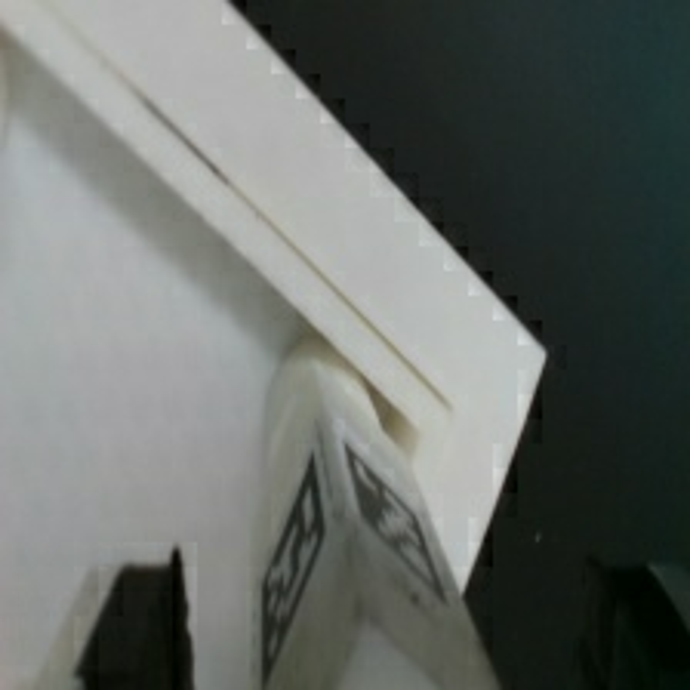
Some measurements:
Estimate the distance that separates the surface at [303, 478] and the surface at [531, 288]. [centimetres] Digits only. 10.3
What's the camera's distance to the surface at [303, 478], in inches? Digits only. 4.0
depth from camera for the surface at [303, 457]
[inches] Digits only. 4.1
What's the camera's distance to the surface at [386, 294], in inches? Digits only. 5.1
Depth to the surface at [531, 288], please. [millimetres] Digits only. 170
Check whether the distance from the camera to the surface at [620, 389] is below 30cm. Yes
